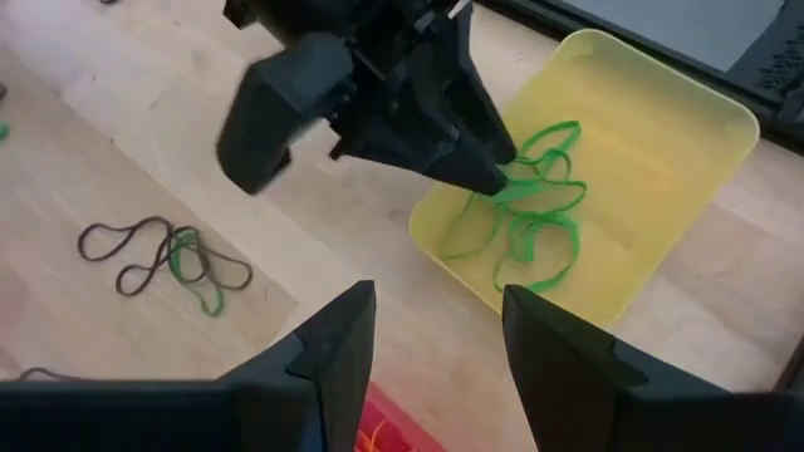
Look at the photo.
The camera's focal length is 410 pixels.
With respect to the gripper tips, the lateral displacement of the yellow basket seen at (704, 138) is 19 centimeters right.
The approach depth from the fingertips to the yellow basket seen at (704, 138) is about 18 centimeters.
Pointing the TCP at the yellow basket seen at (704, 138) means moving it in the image up.
